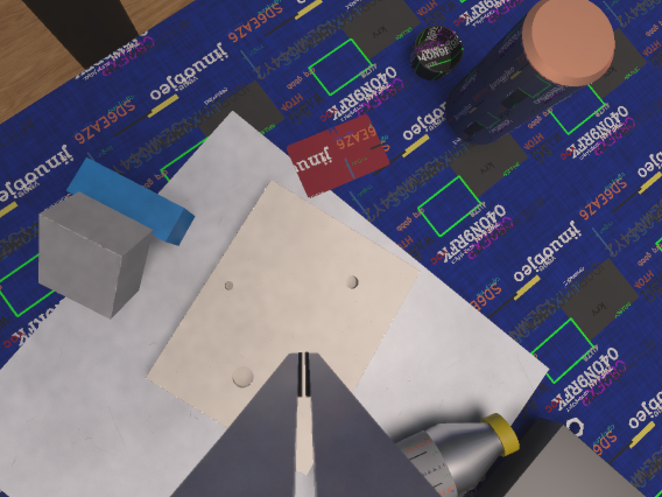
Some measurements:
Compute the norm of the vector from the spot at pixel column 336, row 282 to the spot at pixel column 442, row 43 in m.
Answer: 0.259
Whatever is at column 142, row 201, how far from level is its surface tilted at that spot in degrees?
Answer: 0
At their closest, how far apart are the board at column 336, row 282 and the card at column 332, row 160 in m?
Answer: 0.006
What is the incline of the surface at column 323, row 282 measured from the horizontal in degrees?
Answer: 0
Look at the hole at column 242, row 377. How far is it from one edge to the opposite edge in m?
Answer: 0.018
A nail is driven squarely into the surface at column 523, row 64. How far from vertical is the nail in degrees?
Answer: 89
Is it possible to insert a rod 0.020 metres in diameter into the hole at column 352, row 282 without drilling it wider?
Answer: No.
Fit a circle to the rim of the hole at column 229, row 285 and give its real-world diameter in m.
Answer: 0.007
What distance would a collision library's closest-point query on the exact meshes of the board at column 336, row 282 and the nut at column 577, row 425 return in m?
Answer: 0.182
